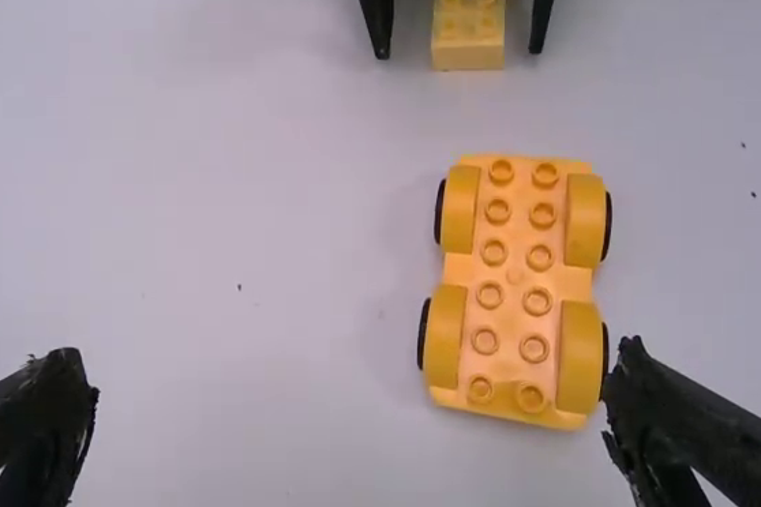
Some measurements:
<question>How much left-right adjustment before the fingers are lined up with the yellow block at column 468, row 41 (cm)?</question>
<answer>5.5 centimeters to the right.</answer>
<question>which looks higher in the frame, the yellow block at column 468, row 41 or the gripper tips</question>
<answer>The yellow block at column 468, row 41.</answer>
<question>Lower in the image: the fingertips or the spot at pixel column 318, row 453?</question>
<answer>The spot at pixel column 318, row 453.</answer>
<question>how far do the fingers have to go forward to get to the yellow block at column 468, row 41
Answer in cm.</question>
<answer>About 16.7 centimeters.</answer>
